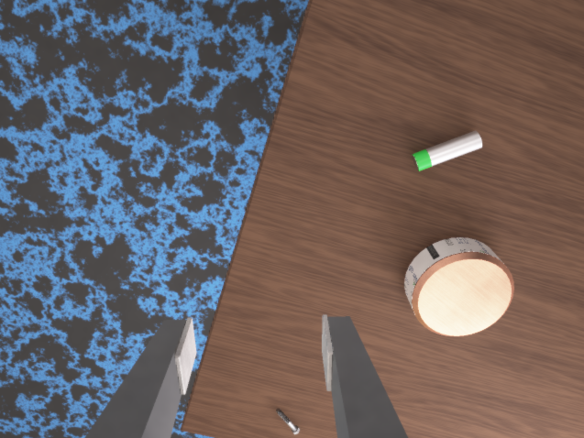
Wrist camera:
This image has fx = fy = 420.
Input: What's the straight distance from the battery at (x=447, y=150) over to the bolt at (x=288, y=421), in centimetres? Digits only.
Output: 32.4
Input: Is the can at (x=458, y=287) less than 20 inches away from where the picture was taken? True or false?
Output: true
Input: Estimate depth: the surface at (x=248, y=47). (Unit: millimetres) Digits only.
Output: 863
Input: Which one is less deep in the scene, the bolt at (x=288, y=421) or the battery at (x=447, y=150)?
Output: battery
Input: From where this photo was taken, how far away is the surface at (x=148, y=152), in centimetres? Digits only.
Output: 95.5
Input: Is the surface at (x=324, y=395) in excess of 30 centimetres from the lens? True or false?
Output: true
